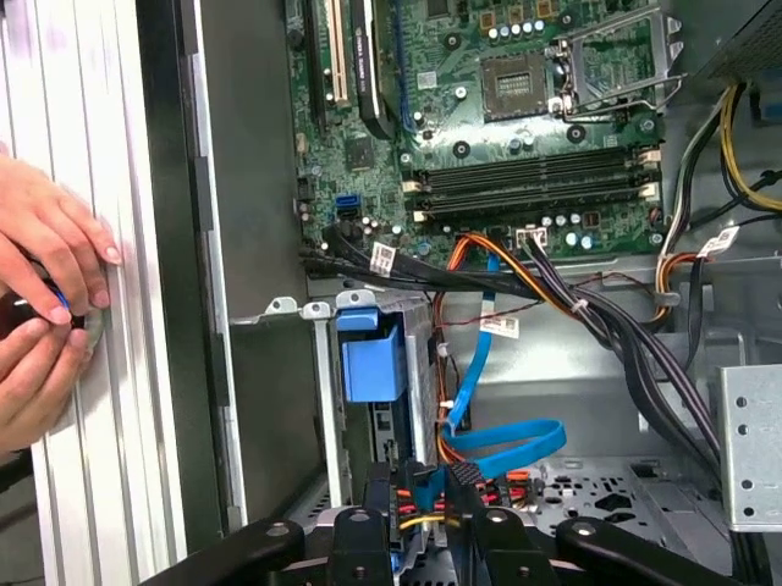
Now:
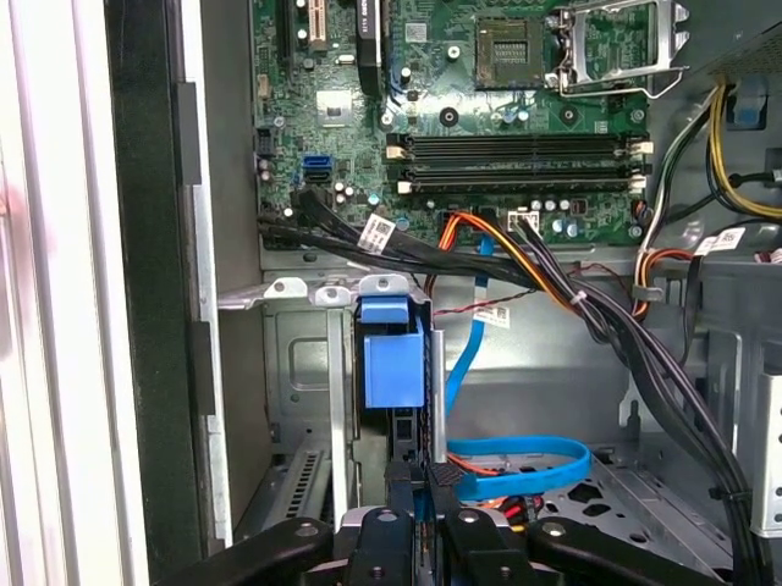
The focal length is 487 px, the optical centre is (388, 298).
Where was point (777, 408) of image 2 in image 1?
[733, 399]
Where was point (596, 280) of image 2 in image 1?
[621, 289]
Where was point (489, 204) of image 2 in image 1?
[501, 224]
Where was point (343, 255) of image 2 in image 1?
[362, 279]
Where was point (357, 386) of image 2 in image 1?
[343, 384]
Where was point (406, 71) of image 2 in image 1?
[417, 115]
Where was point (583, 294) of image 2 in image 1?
[584, 302]
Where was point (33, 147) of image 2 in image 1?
[138, 210]
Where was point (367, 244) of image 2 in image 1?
[377, 268]
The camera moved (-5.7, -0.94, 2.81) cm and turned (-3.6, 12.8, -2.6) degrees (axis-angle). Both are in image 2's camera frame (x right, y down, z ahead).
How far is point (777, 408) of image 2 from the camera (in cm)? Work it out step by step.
Same point in image 1: (733, 399)
Lens distortion: small
Corrected for the turn = (733, 399) rotated by (3.6, -12.8, 2.6) degrees = (584, 369)
Disparity in x = 584 - 777 = -193 px
Pixels from centre = 584 - 388 = 196 px
Depth = (focal length × move right - pixels from centre × move ahead) / disparity = (487 × (-5.7) - 196 × 2.81) / (-193) = (-2775.9 - 550.76) / (-193) = -3326.66 / (-193) = 17.2 cm
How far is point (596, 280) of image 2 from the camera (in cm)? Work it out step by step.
Same point in image 1: (621, 289)
Lens distortion: small
Corrected for the turn = (621, 289) rotated by (3.6, -12.8, 2.6) degrees = (500, 268)
Disparity in x = 500 - 596 = -96 px
Pixels from centre = 500 - 388 = 112 px
Depth = (focal length × move right - pixels from centre × move ahead) / disparity = (487 × (-5.7) - 112 × 2.81) / (-96) = (-2775.9 - 314.72) / (-96) = -3090.62 / (-96) = 32.2 cm
